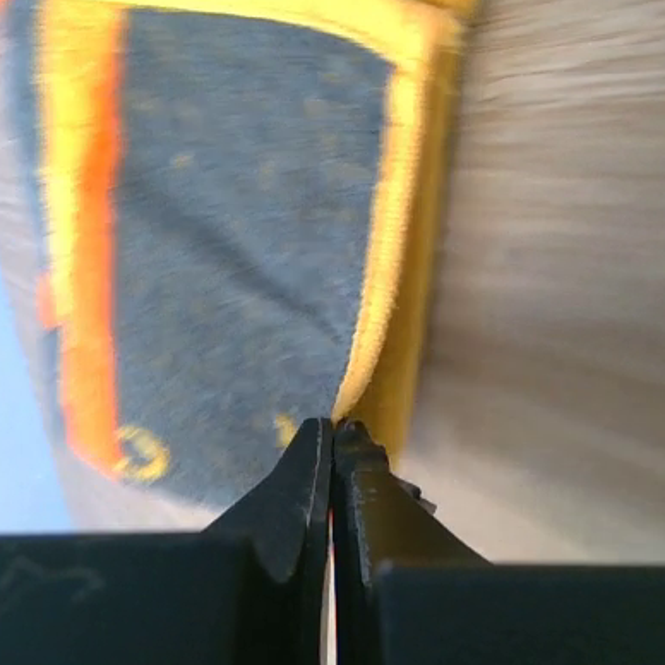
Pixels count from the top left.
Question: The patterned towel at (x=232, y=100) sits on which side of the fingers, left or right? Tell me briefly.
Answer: My answer: left.

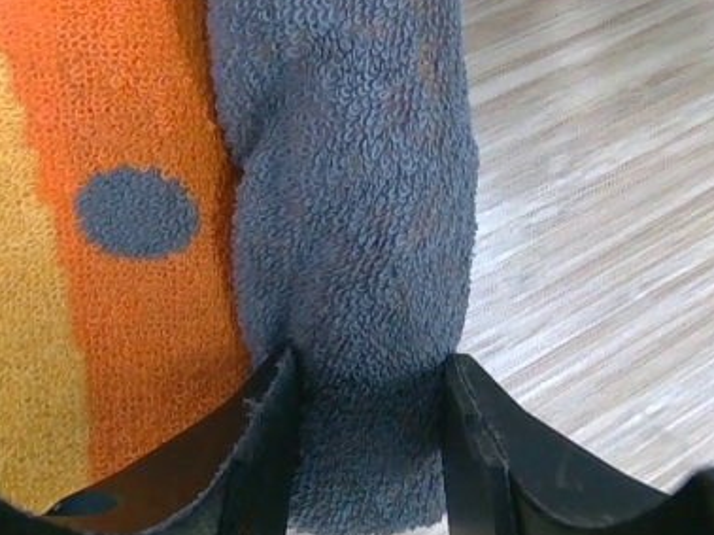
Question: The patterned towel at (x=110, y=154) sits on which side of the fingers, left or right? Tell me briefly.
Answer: My answer: left.

